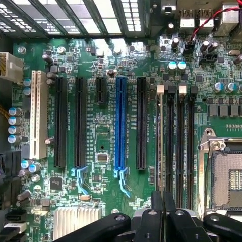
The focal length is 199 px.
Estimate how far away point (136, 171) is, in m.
0.200
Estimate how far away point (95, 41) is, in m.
0.204
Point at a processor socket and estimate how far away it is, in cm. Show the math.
Pixel: (236, 181)
Edge pixels: (236, 209), (237, 151)
Apparent size = √((237 - 236)² + (209 - 151)²) = 58 px
Real size ≈ 5.8 cm
Depth = focal length · real size / apparent size = 199 · 5.8 / 58 = 19.9 cm
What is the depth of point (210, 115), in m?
0.195
